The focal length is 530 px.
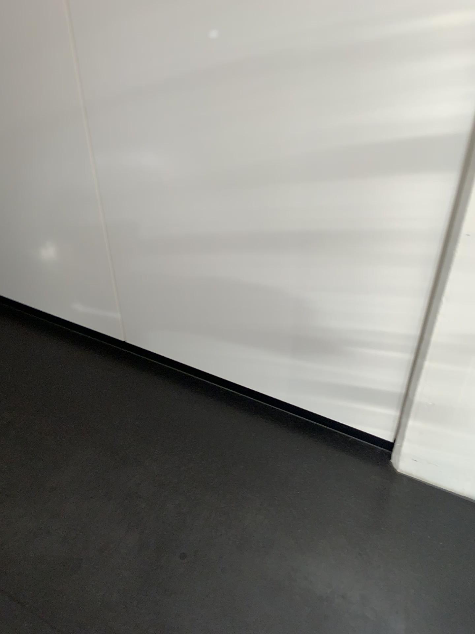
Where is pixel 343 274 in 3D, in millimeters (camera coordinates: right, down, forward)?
(298, -114, 1484)

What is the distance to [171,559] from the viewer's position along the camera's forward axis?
1484 millimetres

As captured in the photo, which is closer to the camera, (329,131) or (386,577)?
(329,131)

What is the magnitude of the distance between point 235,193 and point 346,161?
352 mm

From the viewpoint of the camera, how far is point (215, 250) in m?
1.67

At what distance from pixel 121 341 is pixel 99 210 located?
0.59 meters

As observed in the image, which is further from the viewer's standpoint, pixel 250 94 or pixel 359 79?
pixel 250 94

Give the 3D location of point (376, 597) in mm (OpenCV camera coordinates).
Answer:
(366, 749, 1398)

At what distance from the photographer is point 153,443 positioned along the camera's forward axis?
1824 mm

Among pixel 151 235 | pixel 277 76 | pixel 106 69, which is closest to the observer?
pixel 277 76

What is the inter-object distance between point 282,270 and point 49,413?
3.37ft

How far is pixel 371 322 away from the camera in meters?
1.53

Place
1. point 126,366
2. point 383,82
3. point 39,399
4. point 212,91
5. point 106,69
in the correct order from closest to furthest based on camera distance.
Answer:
point 383,82
point 212,91
point 106,69
point 39,399
point 126,366

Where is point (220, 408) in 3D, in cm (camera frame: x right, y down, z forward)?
(-7, 35, 196)

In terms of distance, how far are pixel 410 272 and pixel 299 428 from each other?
751mm

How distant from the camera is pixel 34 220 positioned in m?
2.04

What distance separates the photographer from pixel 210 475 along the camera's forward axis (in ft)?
5.62

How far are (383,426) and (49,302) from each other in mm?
1475

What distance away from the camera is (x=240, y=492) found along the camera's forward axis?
65.4 inches

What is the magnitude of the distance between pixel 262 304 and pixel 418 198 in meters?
0.61

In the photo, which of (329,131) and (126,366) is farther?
(126,366)

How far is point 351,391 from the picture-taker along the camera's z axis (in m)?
1.71

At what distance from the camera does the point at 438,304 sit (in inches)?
53.2
